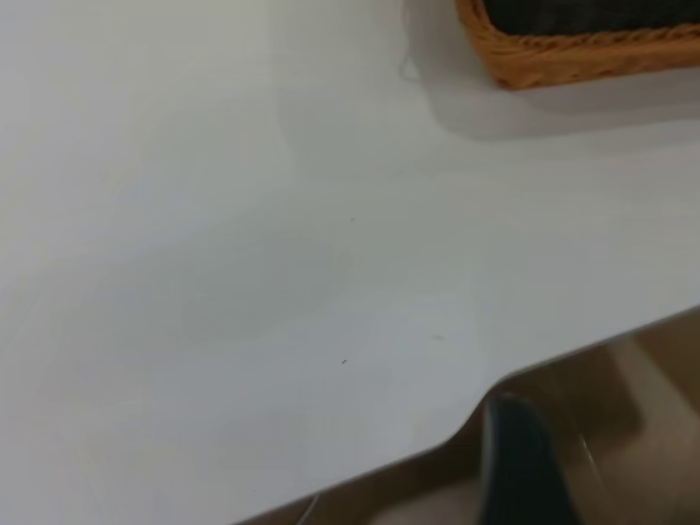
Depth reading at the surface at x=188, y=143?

About 51.2 centimetres.

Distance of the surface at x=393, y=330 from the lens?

About 46.4 centimetres.

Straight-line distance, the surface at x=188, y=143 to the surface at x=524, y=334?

About 25.0 centimetres.

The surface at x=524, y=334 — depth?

About 46.3 centimetres.

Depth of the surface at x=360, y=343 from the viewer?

About 46.1 centimetres.

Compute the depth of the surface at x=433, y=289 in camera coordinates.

About 47.4 centimetres.

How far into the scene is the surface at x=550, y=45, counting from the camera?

About 44.2 centimetres.

